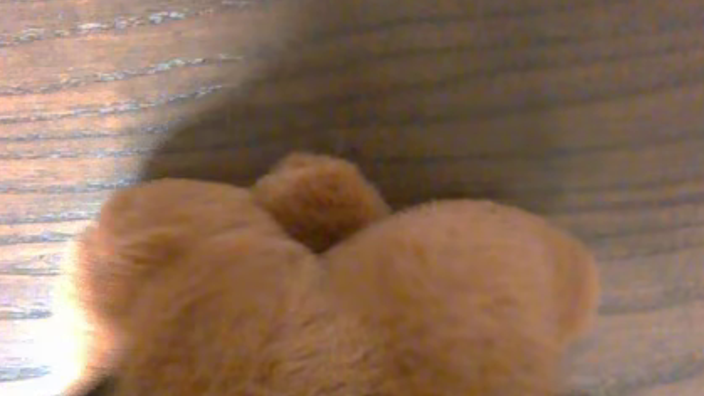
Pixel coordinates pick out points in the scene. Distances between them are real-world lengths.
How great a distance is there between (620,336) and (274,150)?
97 millimetres

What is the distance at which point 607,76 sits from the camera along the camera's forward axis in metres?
0.126

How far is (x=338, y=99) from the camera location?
0.413ft

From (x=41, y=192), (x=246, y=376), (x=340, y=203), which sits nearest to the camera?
(x=246, y=376)

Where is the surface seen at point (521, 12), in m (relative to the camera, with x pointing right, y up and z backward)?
(0.038, 0.042, -0.123)

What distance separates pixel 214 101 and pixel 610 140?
0.304 feet

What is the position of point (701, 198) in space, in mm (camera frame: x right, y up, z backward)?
(82, 0, -133)

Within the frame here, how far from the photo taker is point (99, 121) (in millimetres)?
125

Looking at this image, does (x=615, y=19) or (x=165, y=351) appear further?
(x=615, y=19)

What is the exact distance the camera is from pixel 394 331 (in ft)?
0.230

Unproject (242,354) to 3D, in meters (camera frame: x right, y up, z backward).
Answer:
(-0.013, -0.019, -0.066)

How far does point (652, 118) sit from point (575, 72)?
0.021 meters

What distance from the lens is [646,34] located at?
0.409 ft

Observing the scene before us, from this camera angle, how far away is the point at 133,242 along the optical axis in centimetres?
8.4

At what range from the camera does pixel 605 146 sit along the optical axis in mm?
129

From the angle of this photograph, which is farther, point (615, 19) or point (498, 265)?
point (615, 19)

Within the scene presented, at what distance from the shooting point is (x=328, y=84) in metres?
0.125

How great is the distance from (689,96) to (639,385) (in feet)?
0.236

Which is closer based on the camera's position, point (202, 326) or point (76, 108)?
point (202, 326)

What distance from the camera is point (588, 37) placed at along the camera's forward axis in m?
0.124

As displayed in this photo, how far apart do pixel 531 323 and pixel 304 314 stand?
3.0 cm

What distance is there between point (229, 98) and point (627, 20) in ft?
0.302

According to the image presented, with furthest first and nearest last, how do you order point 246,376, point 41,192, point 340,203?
1. point 41,192
2. point 340,203
3. point 246,376
